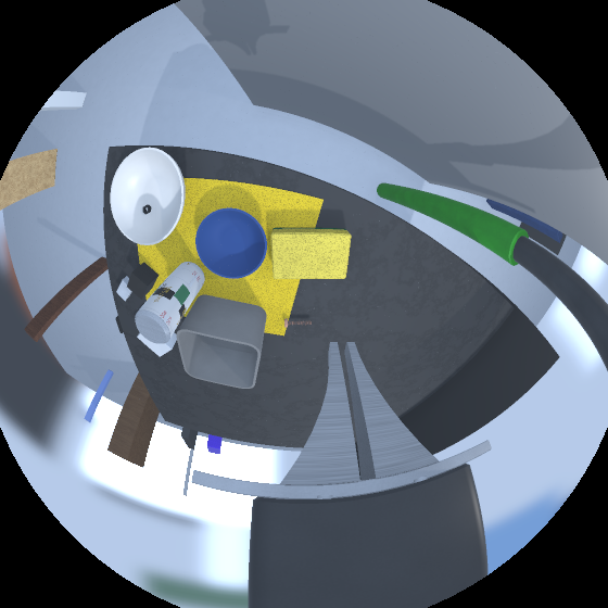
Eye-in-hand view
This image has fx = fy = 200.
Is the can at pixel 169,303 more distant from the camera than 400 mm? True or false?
False.

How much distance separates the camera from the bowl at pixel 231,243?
271 mm.

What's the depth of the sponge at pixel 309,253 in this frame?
260 mm.

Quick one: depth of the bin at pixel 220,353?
385 mm.

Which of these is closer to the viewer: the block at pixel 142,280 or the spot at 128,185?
The spot at 128,185.

